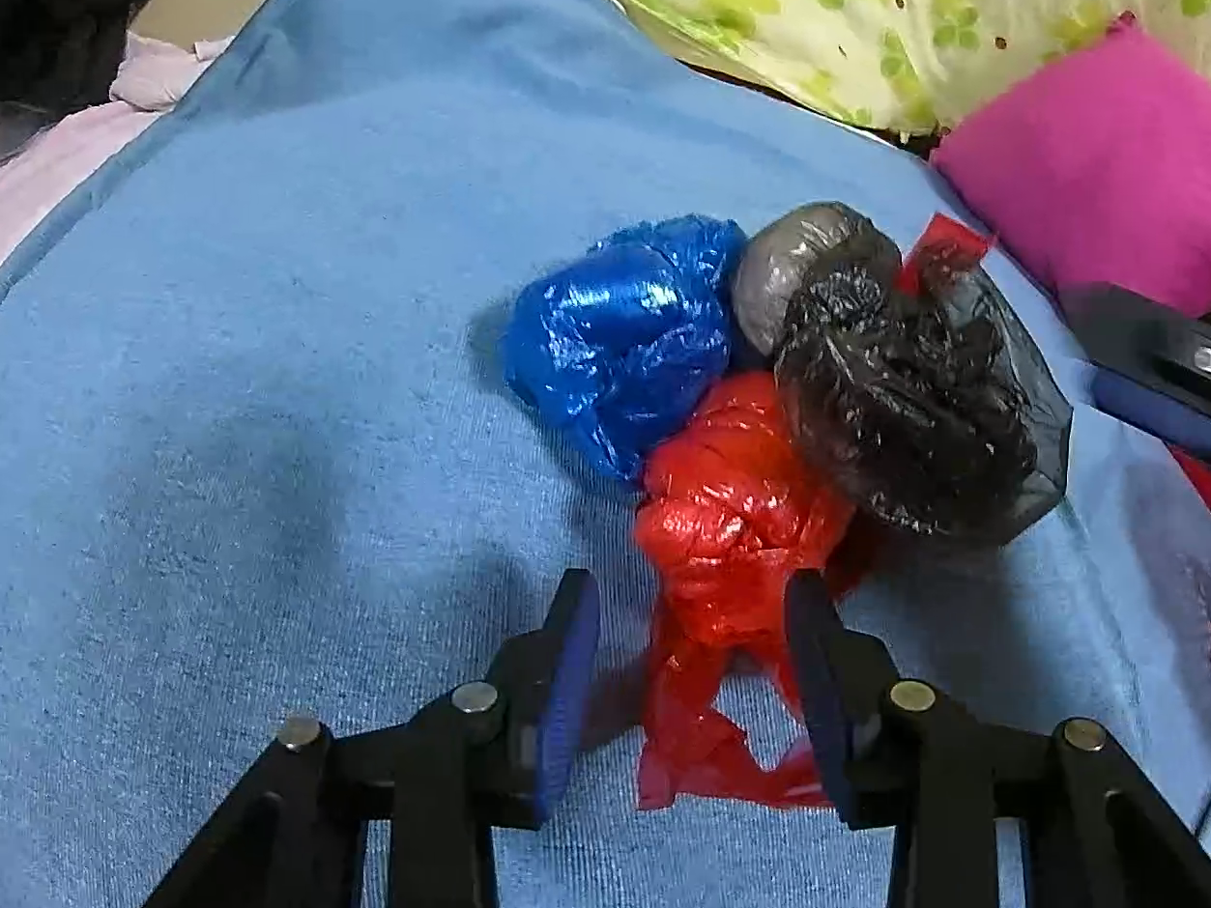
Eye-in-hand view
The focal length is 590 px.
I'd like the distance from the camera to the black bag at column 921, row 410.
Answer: 13 centimetres.
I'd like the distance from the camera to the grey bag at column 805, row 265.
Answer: 16 centimetres.
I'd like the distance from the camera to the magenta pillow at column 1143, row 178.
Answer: 35 centimetres.
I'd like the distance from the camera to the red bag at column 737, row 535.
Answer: 13 centimetres.
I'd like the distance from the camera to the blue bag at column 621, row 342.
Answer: 16 centimetres.
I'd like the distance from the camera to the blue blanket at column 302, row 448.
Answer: 14 centimetres.
